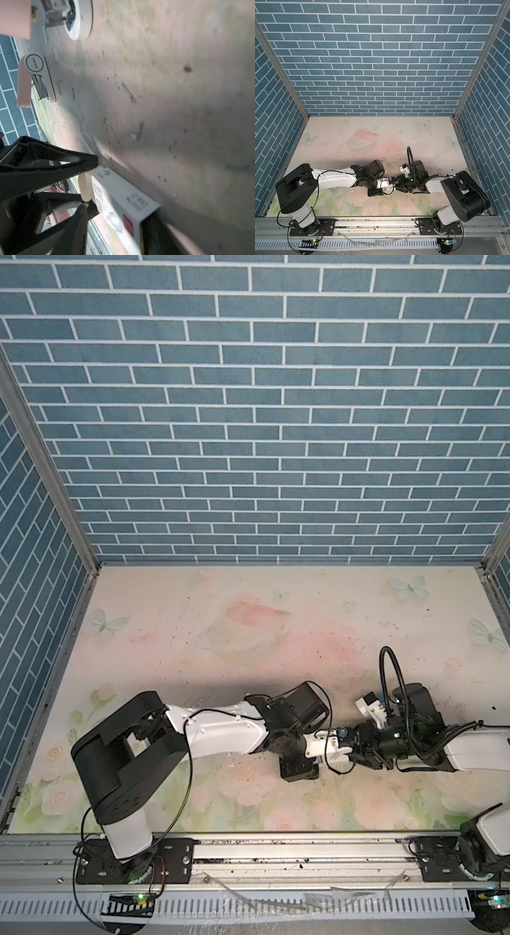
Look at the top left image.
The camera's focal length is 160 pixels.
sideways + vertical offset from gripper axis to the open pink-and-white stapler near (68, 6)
2.2 cm left and 9.9 cm up should do it.
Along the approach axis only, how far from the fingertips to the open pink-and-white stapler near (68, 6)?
I'd say 4.0 cm.
